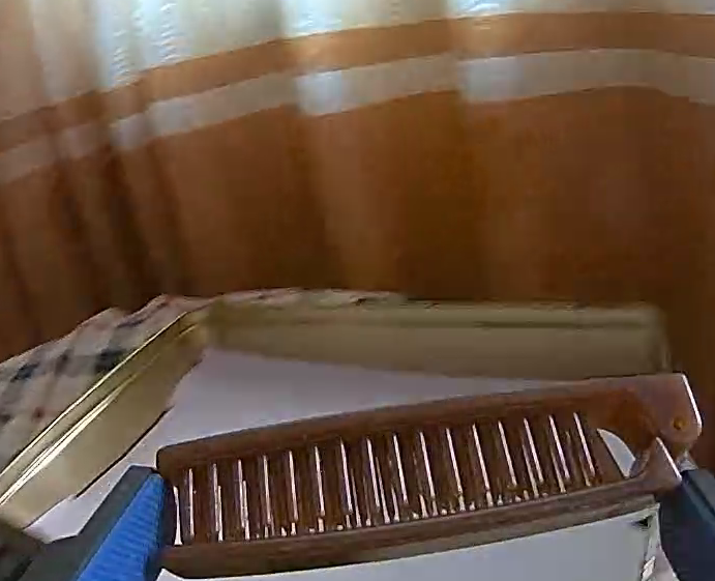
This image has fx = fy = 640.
**Question:** please estimate depth for the tin at (96, 443)
No need to be exact. Tell me briefly.
**Answer:** 34 cm from the camera.

**Question:** what's the real distance the brown folding comb at (408, 474) to the surface at (366, 304)
No need to be exact. Tell me briefly.
**Answer:** Just about 25 cm.

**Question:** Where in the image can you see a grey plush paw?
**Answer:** I can't tell, because I don't see any grey plush paw.

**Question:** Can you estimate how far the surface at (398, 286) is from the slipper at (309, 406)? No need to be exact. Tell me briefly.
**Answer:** I can't spot any slipper.

